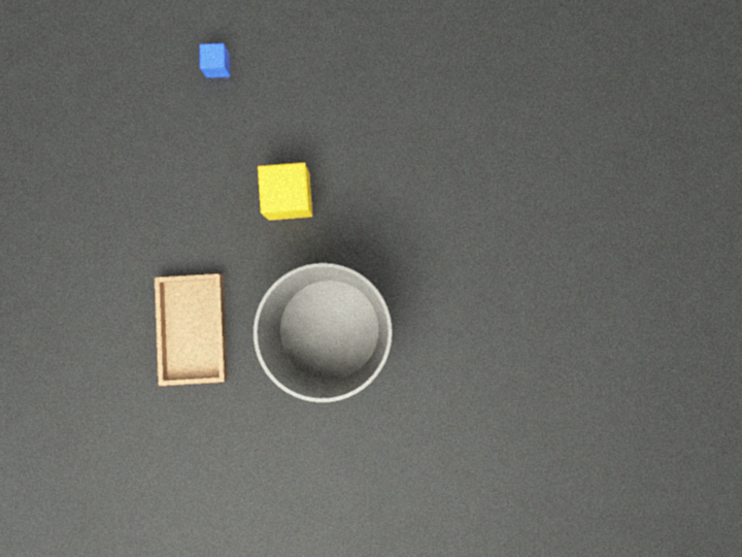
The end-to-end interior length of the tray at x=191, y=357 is 3.2 in.
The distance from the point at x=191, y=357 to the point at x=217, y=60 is 9.9 in.
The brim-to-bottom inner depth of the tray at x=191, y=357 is 0.5 in.
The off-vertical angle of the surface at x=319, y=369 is 90 deg.
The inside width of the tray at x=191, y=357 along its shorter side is 1.8 in.
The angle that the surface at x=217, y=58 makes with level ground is 1 deg.
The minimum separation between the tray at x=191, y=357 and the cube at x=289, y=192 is 2.4 in.
